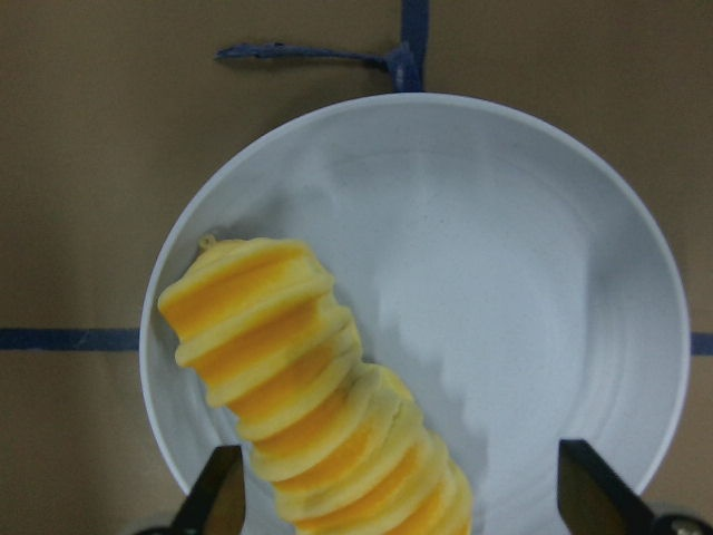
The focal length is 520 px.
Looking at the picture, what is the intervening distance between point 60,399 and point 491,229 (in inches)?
7.80

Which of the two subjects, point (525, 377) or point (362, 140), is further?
point (525, 377)

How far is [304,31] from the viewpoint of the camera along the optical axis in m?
0.188

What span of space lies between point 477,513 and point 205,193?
6.96 inches

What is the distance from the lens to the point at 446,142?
0.616 feet

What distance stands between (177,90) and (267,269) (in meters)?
0.081

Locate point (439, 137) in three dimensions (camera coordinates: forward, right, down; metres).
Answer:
(0.186, 0.029, -0.047)

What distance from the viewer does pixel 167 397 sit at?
0.197 m

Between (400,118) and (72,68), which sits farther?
(72,68)

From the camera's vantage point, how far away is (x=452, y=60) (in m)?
0.187

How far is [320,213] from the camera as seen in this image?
199 mm

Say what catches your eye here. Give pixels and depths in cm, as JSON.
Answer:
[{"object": "plate", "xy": [535, 280], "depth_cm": 20.2}, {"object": "bread", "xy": [302, 379], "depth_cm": 17.1}]

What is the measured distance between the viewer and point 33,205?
0.208 metres

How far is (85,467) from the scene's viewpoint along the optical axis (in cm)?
23.5

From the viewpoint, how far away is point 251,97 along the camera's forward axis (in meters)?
0.194

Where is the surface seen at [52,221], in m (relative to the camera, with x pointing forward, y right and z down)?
(0.209, -0.124, -0.019)

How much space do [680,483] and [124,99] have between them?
278mm

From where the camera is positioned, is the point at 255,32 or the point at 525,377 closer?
the point at 255,32
